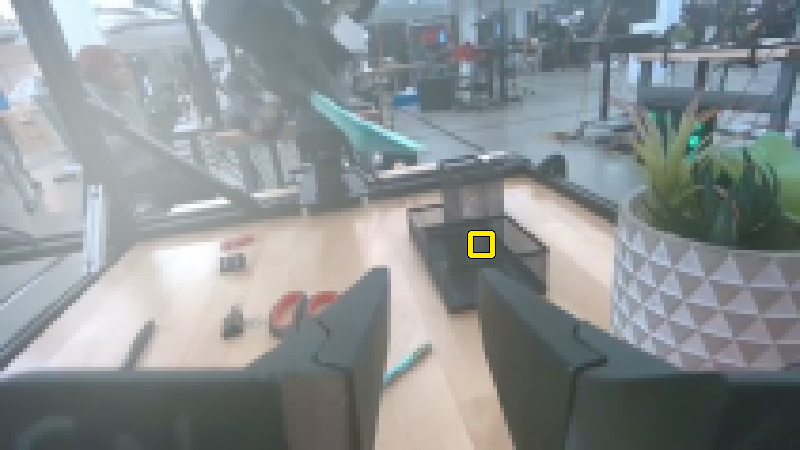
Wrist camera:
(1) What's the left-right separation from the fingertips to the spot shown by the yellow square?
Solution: 8.9 cm right.
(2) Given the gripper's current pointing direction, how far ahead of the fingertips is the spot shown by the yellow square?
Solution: 35.2 cm forward.
